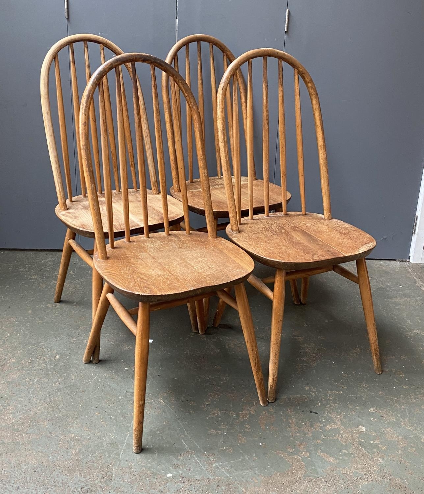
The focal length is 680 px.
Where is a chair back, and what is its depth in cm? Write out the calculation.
Position in the image: (140, 142)
Edge pixels: (135, 53), (145, 236)
Apparent size = √((145 - 135)² + (236 - 53)²) = 183 px
Real size ≈ 51.2 cm
Depth = focal length · real size / apparent size = 680 · 51.2 / 183 = 190.3 cm
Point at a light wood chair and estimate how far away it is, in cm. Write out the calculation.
Position in the image: (168, 249)
Edge pixels: (130, 53), (139, 450)
Apparent size = √((139 - 130)² + (450 - 53)²) = 397 px
Real size ≈ 108.0 cm
Depth = focal length · real size / apparent size = 680 · 108.0 / 397 = 185.0 cm
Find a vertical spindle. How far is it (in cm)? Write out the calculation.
Position in the image: (122, 153)
Edge pixels: (116, 68), (127, 241)
Apparent size = √((127 - 116)² + (241 - 68)²) = 173 px
Real size ≈ 48.2 cm
Depth = focal length · real size / apparent size = 680 · 48.2 / 173 = 189.5 cm
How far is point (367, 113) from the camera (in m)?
2.67
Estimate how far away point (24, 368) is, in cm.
203.3
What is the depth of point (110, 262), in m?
1.82
